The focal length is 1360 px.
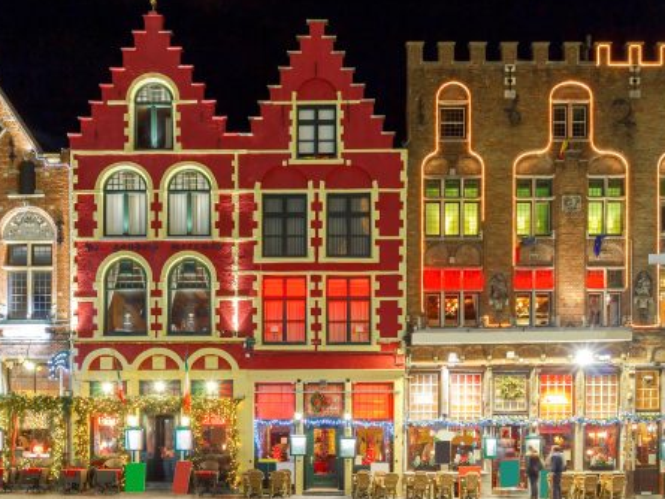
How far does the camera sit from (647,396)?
43392mm

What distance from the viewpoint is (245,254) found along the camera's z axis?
43199mm

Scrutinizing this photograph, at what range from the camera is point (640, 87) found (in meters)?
43.5

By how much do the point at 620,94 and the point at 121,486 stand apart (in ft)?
65.2

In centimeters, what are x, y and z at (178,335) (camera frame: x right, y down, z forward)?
(-490, 273, 4316)

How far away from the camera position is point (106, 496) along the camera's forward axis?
39519 mm

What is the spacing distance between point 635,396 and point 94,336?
1729 centimetres

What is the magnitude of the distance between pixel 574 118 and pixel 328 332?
34.3 feet

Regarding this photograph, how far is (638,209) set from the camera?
4333 centimetres

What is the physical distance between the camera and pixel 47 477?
40.5 metres

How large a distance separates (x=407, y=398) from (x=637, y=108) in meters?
11.8

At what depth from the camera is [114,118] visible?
43.2 m

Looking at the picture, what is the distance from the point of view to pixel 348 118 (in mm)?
43234

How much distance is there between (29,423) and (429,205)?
14519 millimetres

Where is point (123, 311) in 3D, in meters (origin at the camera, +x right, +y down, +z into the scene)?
(-6.69, 1.98, 43.36)

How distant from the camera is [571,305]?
43.3 metres

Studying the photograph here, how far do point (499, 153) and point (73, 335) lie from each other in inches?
580

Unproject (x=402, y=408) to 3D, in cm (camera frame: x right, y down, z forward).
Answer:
(222, 503, 4299)
